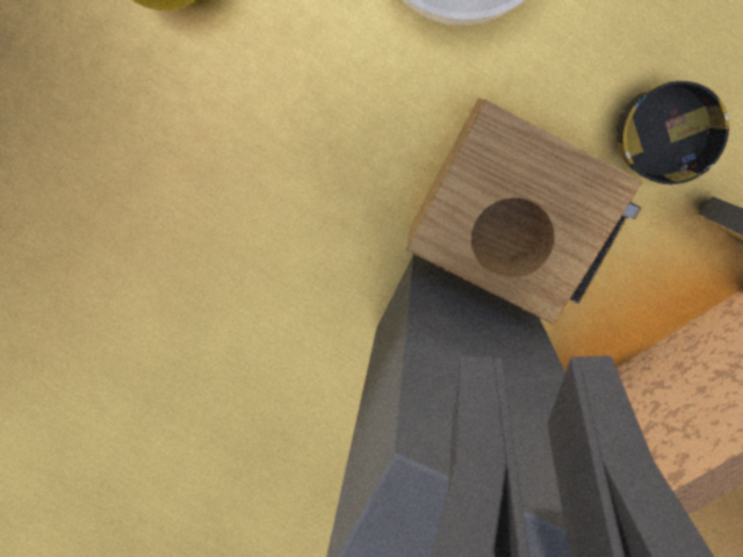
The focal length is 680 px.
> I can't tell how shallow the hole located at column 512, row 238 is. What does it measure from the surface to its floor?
1.4 inches
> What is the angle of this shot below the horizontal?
73 deg
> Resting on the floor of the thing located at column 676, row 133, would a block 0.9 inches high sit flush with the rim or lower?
no
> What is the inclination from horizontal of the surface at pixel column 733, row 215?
90 deg
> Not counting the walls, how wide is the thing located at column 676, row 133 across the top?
1.6 inches
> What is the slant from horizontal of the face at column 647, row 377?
90 deg
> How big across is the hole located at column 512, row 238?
1.3 inches
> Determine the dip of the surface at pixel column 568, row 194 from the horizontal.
0 deg
